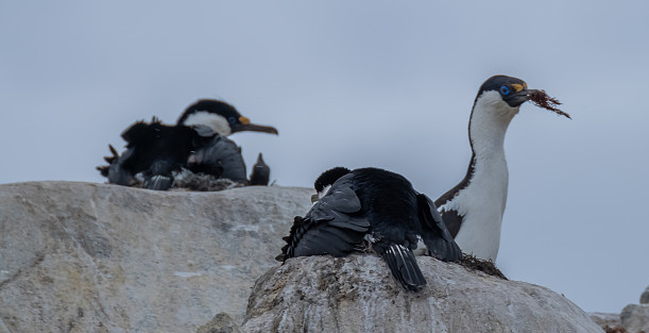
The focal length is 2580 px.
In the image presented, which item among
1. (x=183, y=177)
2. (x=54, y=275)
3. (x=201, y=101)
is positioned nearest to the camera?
(x=54, y=275)

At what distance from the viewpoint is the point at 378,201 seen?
1606 centimetres

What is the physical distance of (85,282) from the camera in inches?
842

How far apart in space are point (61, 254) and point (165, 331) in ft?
4.77

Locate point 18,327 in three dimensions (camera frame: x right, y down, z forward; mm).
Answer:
(-2374, 1245, 20024)

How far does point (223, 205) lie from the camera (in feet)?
79.5

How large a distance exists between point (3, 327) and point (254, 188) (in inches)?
228

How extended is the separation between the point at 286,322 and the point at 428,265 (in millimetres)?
1167

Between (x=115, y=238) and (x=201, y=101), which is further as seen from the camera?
(x=201, y=101)

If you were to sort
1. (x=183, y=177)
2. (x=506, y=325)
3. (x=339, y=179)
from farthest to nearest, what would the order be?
1. (x=183, y=177)
2. (x=339, y=179)
3. (x=506, y=325)

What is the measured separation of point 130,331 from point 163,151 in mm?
7888

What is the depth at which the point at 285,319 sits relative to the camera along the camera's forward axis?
14924mm

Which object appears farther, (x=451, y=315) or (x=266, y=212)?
(x=266, y=212)

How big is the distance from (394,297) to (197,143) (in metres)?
14.2

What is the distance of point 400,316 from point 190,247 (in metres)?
8.54

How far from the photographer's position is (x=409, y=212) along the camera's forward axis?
16.1 metres

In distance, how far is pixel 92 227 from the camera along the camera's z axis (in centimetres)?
2250

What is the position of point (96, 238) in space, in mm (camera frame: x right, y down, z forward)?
(-1979, 626, 22343)

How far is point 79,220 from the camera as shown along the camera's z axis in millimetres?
22454

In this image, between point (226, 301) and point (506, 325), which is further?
point (226, 301)

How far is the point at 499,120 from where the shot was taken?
24.6 m

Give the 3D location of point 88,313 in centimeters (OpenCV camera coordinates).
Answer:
(-190, 118, 2080)

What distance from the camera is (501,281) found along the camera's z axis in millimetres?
15812
